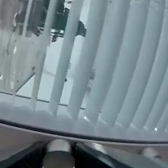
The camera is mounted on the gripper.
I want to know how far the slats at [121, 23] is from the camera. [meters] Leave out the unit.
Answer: 0.125
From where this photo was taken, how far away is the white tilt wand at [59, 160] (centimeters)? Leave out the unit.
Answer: 9.2
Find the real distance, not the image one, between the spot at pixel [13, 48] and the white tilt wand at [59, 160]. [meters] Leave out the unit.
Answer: 0.114
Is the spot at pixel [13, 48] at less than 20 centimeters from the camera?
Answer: Yes
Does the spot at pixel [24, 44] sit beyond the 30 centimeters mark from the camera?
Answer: No
